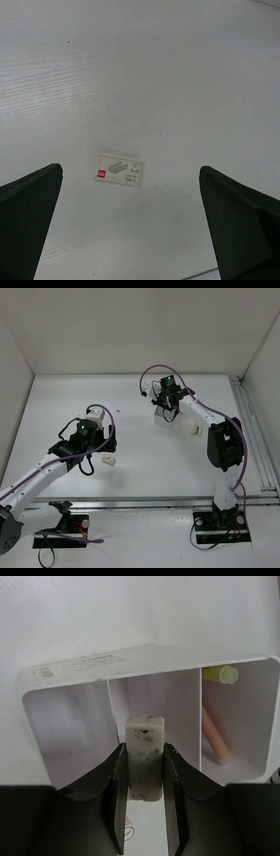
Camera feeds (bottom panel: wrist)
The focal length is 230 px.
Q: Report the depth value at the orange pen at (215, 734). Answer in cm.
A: The camera sees the orange pen at (215, 734) at a depth of 19.4 cm.
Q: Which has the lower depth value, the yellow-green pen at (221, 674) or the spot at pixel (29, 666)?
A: Of the yellow-green pen at (221, 674) and the spot at pixel (29, 666), the camera is closer to the yellow-green pen at (221, 674).
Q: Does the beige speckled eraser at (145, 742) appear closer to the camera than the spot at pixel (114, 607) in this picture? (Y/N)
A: Y
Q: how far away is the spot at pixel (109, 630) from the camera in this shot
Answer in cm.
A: The spot at pixel (109, 630) is at a depth of 21.3 cm.
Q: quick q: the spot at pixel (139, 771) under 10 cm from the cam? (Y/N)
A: N
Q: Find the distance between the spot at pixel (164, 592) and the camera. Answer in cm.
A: From the lens, the spot at pixel (164, 592) is about 22.6 cm away.
